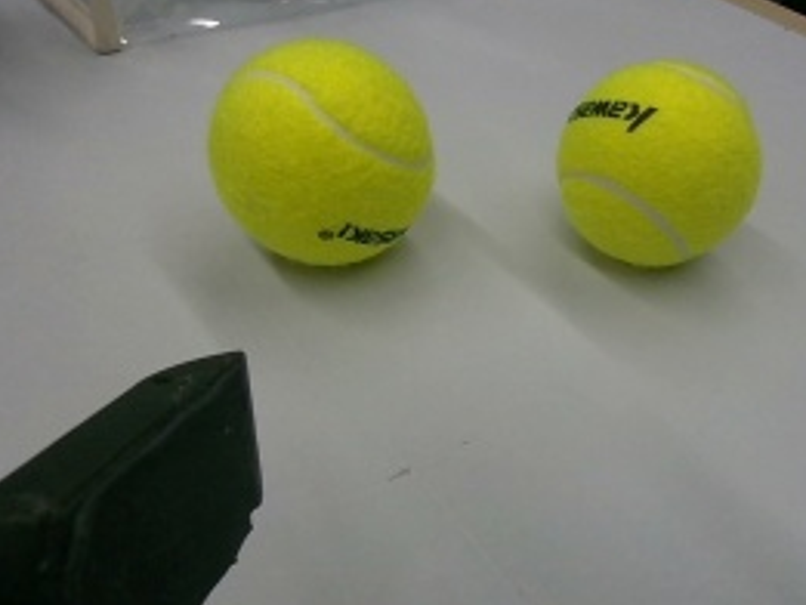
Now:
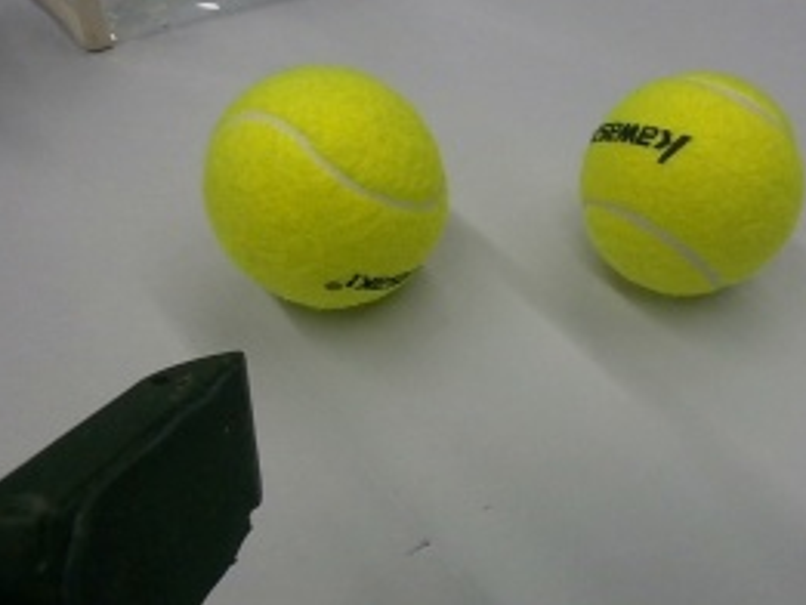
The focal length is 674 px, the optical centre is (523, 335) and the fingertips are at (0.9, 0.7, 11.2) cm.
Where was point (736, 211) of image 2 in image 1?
[698, 175]
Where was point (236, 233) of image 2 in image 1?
[237, 180]
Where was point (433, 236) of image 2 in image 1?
[421, 197]
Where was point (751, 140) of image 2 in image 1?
[711, 113]
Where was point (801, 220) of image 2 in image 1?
[759, 194]
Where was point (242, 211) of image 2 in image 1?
[244, 159]
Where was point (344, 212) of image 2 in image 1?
[339, 160]
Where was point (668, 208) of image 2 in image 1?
[636, 172]
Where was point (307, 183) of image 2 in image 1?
[306, 131]
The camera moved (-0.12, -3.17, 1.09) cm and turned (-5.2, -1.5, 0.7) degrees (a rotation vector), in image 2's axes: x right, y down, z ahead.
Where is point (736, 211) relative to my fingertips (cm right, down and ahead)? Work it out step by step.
Match in image 1: (698, 175)
Lens distortion: small
Corrected for the turn = (698, 175) rotated by (5.2, 1.5, -0.7) degrees = (719, 105)
Shift in y = 105 - 211 = -106 px
Pixels from centre = 105 - 335 = -230 px
Depth = (focal length × move down - pixels from centre × move ahead) / shift = (674 × (-3.17) - (-230) × 1.09) / (-106) = (-2136.58 - (-250.7)) / (-106) = -1885.88 / (-106) = 17.8 cm
Right of the camera = (x - centre x) × depth / focal length = (736 - 523) × 17.8 / 674 = 5.6 cm
Down from the camera = (y - centre y) × depth / focal length = (211 - 335) × 17.8 / 674 = -3.3 cm
Offset = (right, down, depth) - fingertips = (5.6, -3.3, 17.8) - (0.9, 0.7, 11.2) = (4.7, -4.0, 6.6) cm
Would the fingertips close on that exact spot? no
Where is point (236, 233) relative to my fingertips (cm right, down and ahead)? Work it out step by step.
Match in image 1: (237, 180)
Lens distortion: small
Corrected for the turn = (237, 180) rotated by (5.2, 1.5, -0.7) degrees = (248, 120)
Shift in y = 120 - 233 = -113 px
Pixels from centre = 120 - 335 = -215 px
Depth = (focal length × move down - pixels from centre × move ahead) / shift = (674 × (-3.17) - (-215) × 1.09) / (-113) = (-2136.58 - (-234.35)) / (-113) = -1902.23 / (-113) = 16.8 cm
Right of the camera = (x - centre x) × depth / focal length = (236 - 523) × 16.8 / 674 = -7.2 cm
Down from the camera = (y - centre y) × depth / focal length = (233 - 335) × 16.8 / 674 = -2.5 cm
Offset = (right, down, depth) - fingertips = (-7.2, -2.5, 16.8) - (0.9, 0.7, 11.2) = (-8.1, -3.2, 5.6) cm
Would the fingertips close on that exact spot? no
